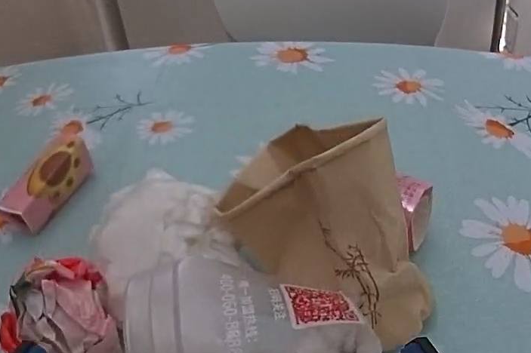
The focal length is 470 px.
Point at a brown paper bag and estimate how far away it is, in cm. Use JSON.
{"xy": [317, 211], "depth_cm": 15.8}
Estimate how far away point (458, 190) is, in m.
0.234
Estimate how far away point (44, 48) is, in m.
0.650
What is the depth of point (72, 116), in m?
0.357
